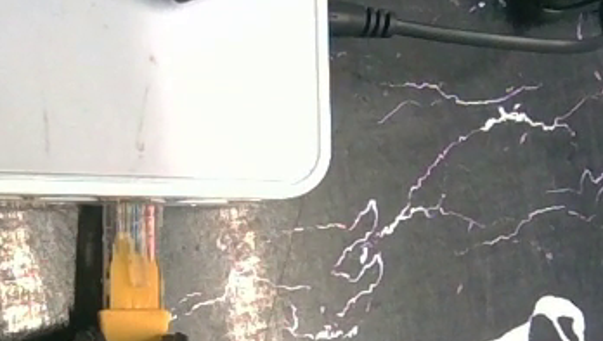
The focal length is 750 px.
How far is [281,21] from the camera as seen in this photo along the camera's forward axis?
0.15 meters

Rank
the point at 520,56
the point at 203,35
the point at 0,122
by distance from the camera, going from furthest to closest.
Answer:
the point at 520,56 > the point at 203,35 > the point at 0,122

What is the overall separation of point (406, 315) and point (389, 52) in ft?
0.21

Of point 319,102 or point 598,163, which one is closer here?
point 319,102

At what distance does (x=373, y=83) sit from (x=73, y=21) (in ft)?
0.28

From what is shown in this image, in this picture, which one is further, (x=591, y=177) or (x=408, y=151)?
(x=591, y=177)

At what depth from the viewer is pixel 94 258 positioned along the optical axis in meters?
0.15

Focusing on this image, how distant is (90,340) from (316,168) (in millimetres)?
55

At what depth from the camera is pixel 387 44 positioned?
0.20 m

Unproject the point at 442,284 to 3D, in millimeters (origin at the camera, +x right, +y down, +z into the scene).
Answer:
(35, 29, 199)

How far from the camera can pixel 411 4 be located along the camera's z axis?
0.666ft

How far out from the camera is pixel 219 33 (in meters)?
0.14

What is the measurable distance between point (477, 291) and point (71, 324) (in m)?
0.11

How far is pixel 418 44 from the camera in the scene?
0.20 m

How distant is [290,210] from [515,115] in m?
0.08

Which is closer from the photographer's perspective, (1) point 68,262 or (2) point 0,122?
(2) point 0,122

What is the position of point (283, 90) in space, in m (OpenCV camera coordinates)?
(-0.004, -0.015, 0.151)

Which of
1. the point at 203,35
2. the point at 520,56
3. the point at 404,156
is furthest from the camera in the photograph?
the point at 520,56

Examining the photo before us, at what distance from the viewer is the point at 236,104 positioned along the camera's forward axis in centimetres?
14.5

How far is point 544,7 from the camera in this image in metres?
0.22

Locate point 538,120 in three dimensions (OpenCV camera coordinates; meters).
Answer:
(0.062, -0.013, 0.224)

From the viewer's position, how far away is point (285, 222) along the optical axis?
175mm
